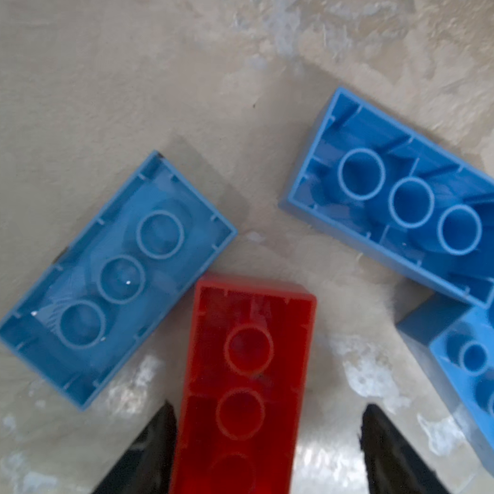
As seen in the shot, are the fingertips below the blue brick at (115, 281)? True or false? true
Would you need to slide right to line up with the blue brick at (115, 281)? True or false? false
